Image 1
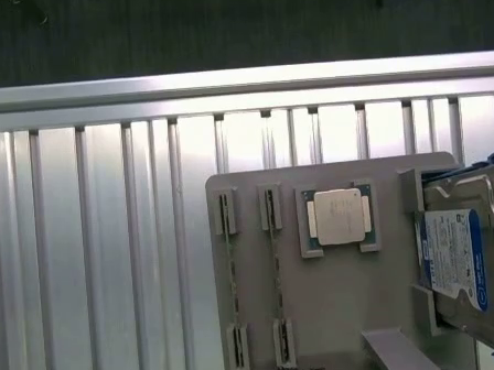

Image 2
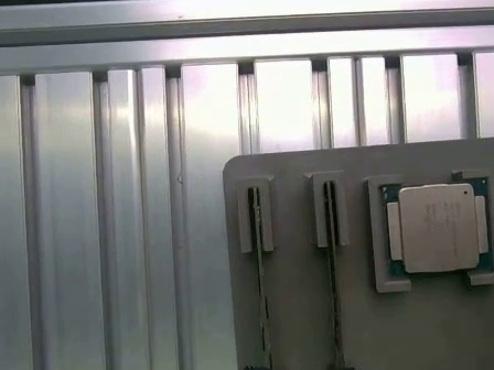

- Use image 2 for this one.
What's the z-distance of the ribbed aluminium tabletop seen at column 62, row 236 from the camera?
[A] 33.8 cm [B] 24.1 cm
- [B]
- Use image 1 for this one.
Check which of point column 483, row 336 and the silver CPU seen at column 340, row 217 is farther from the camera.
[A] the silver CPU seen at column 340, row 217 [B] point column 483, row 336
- [A]
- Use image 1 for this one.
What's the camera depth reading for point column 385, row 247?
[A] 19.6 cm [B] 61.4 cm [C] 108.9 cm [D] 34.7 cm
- [D]
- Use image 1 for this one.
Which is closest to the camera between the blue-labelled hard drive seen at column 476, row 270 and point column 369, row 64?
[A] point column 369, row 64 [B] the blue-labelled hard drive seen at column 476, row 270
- [B]
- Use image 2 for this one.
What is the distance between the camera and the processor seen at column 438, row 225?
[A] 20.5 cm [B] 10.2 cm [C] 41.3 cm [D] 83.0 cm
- [A]
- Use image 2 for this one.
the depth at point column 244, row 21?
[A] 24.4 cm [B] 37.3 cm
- [A]
